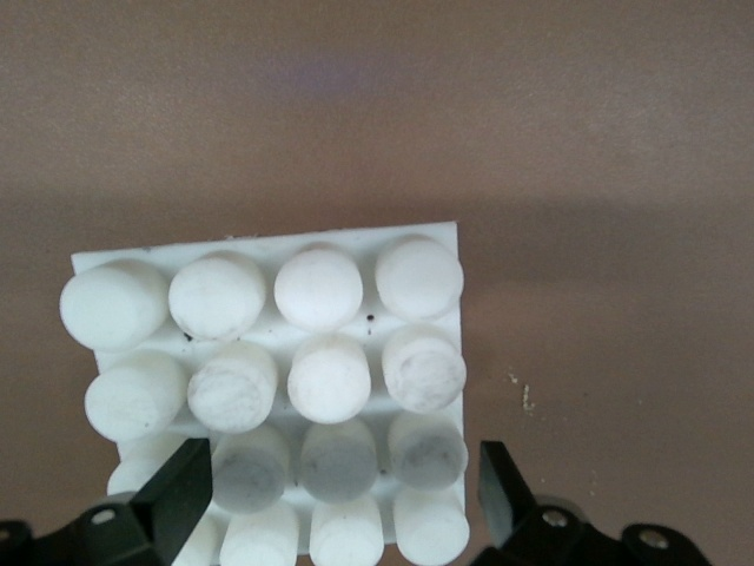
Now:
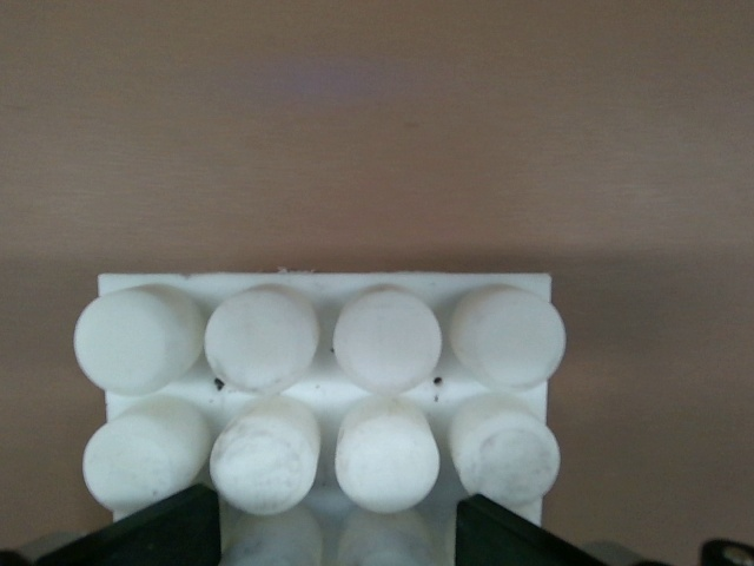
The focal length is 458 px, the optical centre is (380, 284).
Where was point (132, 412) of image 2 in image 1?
moved
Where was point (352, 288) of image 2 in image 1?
moved
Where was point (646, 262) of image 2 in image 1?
[141, 158]
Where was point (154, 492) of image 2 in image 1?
moved
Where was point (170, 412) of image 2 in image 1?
moved
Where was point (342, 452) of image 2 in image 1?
moved
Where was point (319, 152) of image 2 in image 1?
out of view
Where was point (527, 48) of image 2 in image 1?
out of view
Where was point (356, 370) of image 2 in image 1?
moved
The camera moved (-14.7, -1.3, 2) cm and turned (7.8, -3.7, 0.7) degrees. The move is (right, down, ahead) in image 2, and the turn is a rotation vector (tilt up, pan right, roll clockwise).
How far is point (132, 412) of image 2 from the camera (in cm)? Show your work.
In image 1: it moved, so can't triangulate
Estimated depth: about 10.1 cm
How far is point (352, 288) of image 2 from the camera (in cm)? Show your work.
In image 1: it moved, so can't triangulate
Estimated depth: about 11.0 cm
